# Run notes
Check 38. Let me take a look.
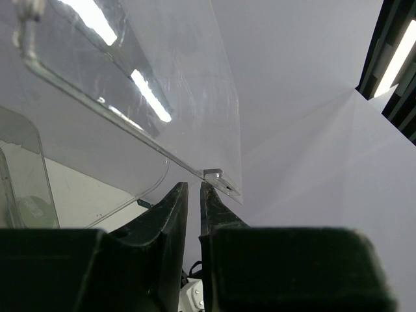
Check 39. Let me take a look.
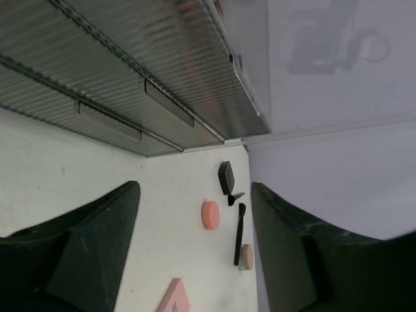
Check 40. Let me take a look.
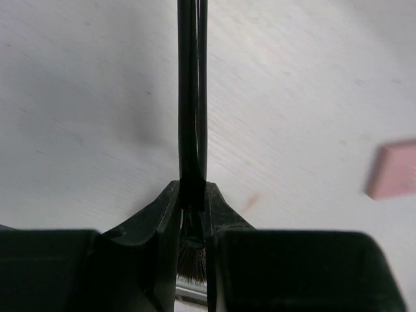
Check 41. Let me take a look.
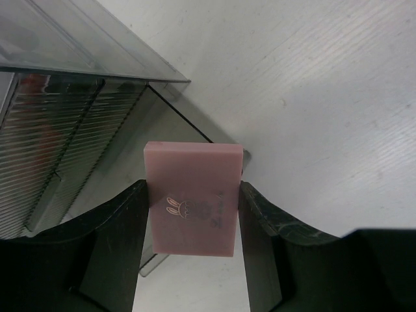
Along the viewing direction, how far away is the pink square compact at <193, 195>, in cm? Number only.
14.4

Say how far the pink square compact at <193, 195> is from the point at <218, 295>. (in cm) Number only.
20.1

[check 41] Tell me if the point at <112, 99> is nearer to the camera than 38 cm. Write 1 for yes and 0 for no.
1

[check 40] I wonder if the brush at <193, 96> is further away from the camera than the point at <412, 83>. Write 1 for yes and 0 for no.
0

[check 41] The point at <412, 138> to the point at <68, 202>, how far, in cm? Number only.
29.3

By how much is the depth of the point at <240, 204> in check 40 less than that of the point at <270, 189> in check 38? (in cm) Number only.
75.7

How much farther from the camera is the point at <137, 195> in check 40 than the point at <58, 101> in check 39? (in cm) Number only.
2.7

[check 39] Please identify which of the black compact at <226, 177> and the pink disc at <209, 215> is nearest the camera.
pink disc

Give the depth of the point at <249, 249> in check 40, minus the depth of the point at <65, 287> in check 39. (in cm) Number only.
-3.9

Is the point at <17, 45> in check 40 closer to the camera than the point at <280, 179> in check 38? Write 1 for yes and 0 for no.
1

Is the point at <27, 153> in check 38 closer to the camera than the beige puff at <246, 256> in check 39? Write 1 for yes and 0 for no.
1

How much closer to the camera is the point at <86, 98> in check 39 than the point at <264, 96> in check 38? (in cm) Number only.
64.3

